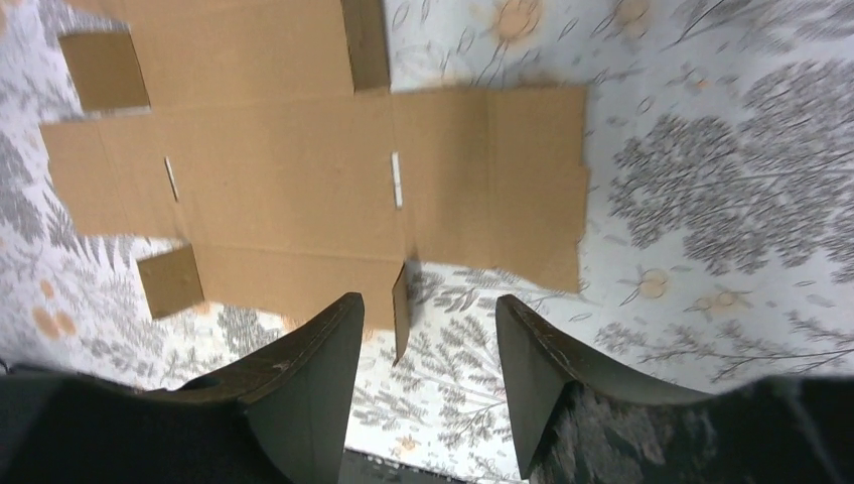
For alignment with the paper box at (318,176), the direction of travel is left.
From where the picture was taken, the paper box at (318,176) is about 25.5 centimetres away.
